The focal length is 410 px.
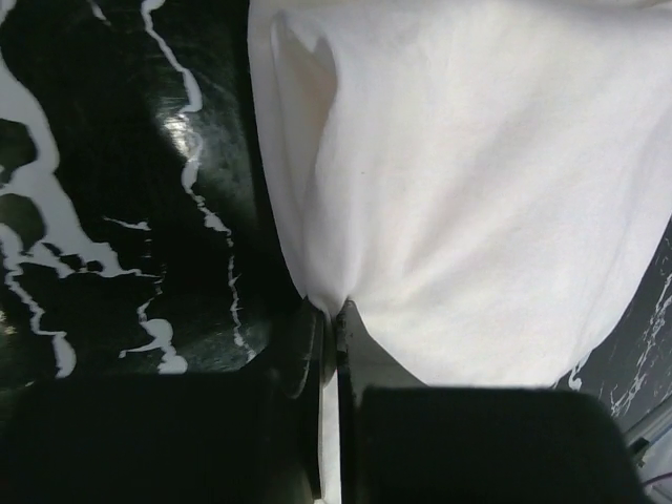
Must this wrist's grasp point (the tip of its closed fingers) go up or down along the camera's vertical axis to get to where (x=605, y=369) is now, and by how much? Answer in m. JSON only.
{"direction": "down", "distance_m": 0.083}

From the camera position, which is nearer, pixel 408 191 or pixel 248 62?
pixel 248 62

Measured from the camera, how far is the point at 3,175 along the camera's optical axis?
0.09m

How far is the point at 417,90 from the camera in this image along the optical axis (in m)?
0.13

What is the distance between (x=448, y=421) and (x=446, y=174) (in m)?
0.13

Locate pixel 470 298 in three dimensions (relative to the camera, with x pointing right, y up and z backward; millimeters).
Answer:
(57, -18, -175)

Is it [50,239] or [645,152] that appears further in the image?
[645,152]

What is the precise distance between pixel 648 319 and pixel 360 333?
0.39 meters

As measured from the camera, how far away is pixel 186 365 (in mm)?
136

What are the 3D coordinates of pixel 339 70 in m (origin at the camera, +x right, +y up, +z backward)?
(0.001, 0.053, -0.116)

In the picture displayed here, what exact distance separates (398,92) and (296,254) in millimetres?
61

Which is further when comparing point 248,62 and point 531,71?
point 531,71

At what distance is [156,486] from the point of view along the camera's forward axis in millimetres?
29

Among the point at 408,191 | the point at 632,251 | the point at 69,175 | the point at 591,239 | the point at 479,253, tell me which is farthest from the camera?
the point at 632,251

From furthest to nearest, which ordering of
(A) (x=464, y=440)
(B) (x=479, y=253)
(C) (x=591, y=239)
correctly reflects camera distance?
(C) (x=591, y=239) > (B) (x=479, y=253) > (A) (x=464, y=440)

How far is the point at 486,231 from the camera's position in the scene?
0.547 ft

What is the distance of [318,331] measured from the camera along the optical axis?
107 mm

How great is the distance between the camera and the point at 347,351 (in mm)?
93

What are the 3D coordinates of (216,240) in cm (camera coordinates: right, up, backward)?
(-3.7, 0.5, -12.5)

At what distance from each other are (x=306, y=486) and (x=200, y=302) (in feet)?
0.25

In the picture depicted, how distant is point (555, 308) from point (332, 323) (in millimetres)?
145

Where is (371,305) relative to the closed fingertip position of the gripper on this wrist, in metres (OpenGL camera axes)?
(0.014, 0.001, -0.003)

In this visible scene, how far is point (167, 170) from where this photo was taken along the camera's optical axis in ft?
0.36

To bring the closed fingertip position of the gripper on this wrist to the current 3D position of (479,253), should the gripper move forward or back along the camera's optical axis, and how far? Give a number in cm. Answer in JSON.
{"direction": "forward", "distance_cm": 1.9}

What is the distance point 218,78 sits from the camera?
10.7cm

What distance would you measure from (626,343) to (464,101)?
341 millimetres

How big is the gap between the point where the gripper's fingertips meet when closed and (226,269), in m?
0.04
